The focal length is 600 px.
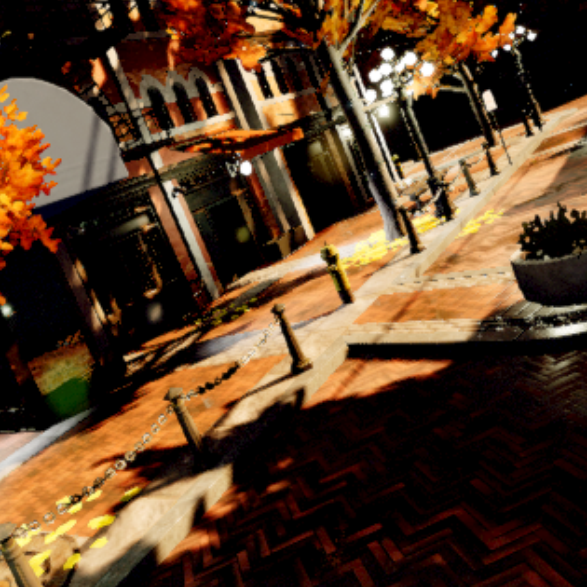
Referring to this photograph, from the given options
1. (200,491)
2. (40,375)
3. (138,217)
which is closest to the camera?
(200,491)

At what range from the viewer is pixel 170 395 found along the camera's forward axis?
5637 millimetres

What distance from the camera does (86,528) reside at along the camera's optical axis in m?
5.55

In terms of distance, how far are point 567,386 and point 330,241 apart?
1104cm

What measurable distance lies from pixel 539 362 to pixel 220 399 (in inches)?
144

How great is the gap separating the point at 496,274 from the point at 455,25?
14.6 meters

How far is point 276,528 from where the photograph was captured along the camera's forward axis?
475 centimetres

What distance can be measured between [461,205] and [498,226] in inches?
98.6

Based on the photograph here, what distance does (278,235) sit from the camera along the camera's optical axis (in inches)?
667

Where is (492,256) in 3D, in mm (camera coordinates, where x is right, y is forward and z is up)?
(2933, 9618, 603)

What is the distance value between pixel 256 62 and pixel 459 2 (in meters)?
10.0

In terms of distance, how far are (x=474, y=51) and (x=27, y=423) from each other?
17.5 meters

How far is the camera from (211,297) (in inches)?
566

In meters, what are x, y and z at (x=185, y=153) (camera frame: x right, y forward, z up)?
(-2.82, 14.82, 3.60)

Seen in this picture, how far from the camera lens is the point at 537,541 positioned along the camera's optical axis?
378 cm

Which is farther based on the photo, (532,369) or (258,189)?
(258,189)

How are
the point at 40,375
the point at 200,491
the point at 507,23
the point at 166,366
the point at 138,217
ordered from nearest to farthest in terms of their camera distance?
the point at 200,491, the point at 40,375, the point at 166,366, the point at 138,217, the point at 507,23

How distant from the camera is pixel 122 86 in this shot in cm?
1323

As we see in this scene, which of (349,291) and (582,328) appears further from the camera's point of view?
(349,291)

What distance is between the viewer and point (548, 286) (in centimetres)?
631

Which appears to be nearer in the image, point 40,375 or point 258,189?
point 40,375

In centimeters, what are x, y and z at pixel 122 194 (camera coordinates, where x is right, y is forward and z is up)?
(-386, 1276, 222)

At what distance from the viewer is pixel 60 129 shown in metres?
5.82
